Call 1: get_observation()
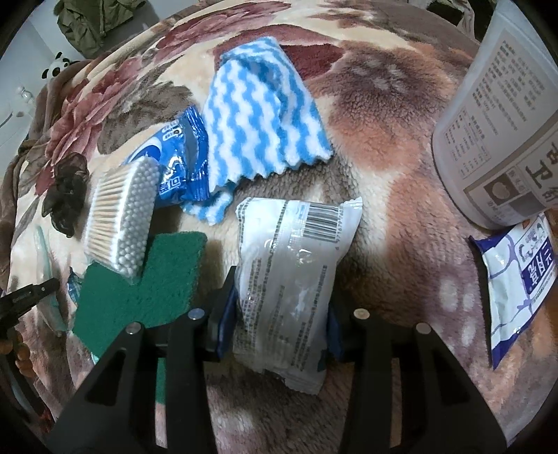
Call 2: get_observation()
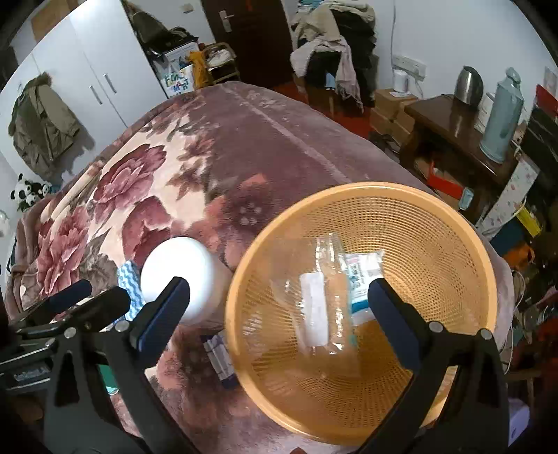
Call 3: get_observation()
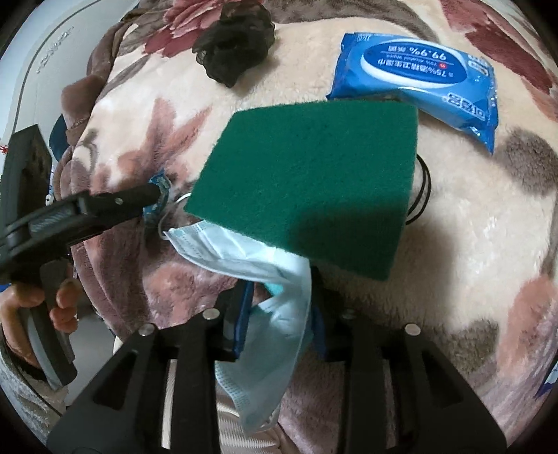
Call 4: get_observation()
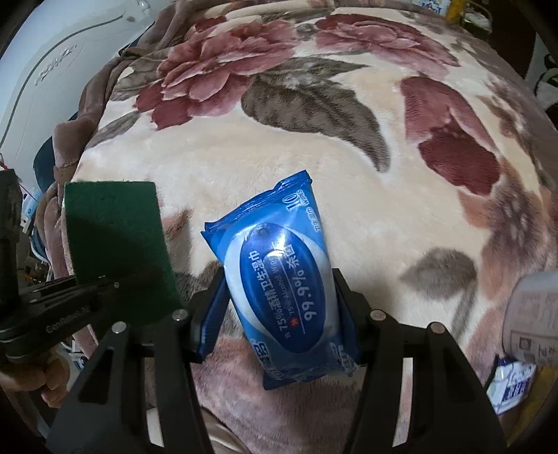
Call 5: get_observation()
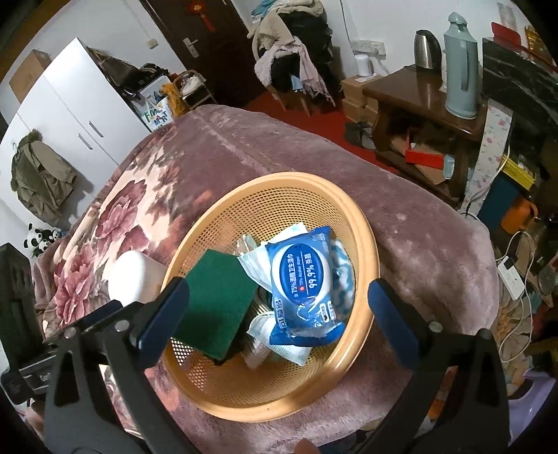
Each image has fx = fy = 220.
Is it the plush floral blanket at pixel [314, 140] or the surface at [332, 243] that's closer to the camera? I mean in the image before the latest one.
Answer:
the surface at [332, 243]
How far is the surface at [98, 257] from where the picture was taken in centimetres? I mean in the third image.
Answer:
Around 21 cm.
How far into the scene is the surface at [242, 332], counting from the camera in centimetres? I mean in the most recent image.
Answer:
Roughly 24 cm.
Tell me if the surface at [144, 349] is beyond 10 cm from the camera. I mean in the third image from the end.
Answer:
no
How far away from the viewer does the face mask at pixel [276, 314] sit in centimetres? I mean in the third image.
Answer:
Depth: 11 cm.
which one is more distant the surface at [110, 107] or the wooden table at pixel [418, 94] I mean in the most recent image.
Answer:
It would be the surface at [110, 107].
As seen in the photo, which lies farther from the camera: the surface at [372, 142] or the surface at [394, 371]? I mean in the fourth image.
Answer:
The surface at [372, 142] is more distant.
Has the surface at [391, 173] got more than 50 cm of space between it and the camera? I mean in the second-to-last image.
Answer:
no
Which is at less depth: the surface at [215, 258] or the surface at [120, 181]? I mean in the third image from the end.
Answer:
That's the surface at [215, 258].
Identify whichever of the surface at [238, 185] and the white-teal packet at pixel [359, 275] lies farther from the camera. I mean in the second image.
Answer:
The surface at [238, 185] is further.
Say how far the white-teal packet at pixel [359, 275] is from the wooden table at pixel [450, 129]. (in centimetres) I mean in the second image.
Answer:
79 cm
